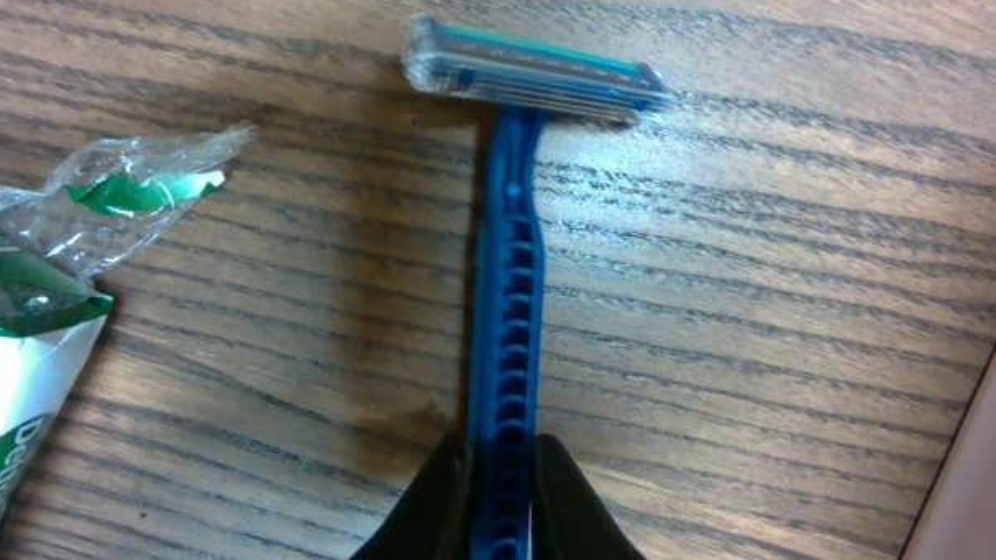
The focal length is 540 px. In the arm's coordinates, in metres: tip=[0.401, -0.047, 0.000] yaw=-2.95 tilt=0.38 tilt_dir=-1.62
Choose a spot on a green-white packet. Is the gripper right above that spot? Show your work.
Green-white packet: at (59, 232)
Where the gripper would land: (497, 452)
Error right in the image ≈ -0.074 m
Error up in the image ≈ 0.039 m
Image right, in the arm's axes = (cos(yaw), sin(yaw)) = (cos(-2.95), sin(-2.95)) = (-0.982, -0.190)
Image up, in the arm's axes = (-sin(yaw), cos(yaw)) = (0.190, -0.982)
Move = error right * image right + error up * image up = -0.074 * (-0.982, -0.190) + 0.039 * (0.190, -0.982) = (0.080, -0.024) m
Goal = tip + move = (0.401, -0.047) + (0.080, -0.024) = (0.481, -0.071) m
Distance to move = sqrt(0.080^2 + (-0.024)^2) = 0.084 m
Lined up (within 0.02 m)? 0.084 >= 0.02, so no
